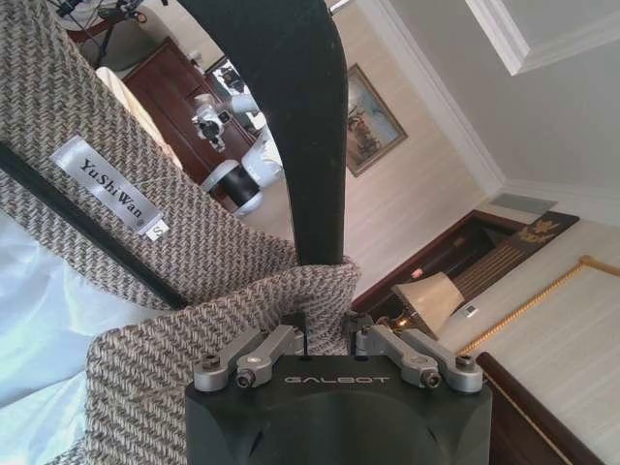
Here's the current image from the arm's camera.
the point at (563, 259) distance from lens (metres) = 2.31
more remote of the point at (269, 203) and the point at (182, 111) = point at (269, 203)
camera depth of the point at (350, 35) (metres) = 3.31
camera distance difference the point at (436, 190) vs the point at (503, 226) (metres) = 0.57
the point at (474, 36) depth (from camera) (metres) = 2.56
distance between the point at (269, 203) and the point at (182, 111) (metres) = 1.09
